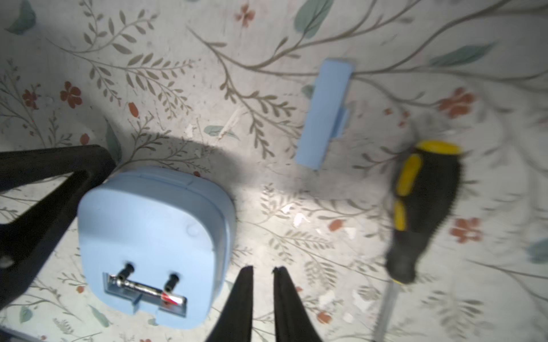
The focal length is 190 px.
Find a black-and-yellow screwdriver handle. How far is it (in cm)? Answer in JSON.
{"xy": [429, 179], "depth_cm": 9.9}
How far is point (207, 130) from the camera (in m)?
0.129
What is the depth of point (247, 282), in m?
0.080
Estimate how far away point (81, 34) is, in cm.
12.4
